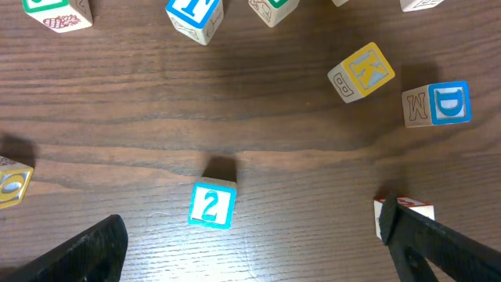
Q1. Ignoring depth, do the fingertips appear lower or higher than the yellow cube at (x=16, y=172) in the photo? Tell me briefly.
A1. In the photo, the fingertips appear lower than the yellow cube at (x=16, y=172).

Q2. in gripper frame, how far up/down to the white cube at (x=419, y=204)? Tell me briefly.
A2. It's 1.9 inches down in the gripper's frame.

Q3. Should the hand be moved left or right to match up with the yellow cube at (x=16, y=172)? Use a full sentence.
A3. Horizontally, the yellow cube at (x=16, y=172) is offset from the gripper to the left.

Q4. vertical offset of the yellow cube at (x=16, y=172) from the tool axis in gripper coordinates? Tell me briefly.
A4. You'd move 1.1 inches down.

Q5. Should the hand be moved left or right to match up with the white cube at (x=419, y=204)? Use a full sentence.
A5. Horizontally, the white cube at (x=419, y=204) is offset from the gripper to the right.

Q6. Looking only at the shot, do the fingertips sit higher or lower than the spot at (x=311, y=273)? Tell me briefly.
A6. The fingertips are higher in the shot.

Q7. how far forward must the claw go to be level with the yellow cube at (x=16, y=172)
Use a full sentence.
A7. The gripper's remaining advance to be level with the yellow cube at (x=16, y=172) is 3.3 inches.

